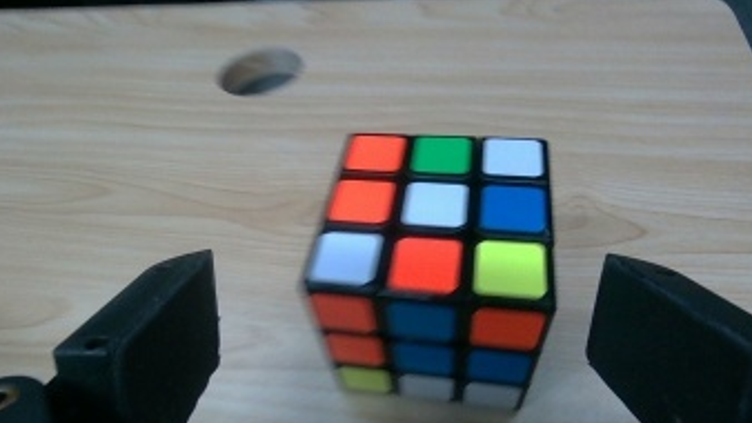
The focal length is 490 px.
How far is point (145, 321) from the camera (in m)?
0.07
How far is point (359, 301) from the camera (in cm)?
11.0
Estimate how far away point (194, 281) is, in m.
0.09
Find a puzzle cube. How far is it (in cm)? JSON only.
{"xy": [430, 268], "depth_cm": 10.8}
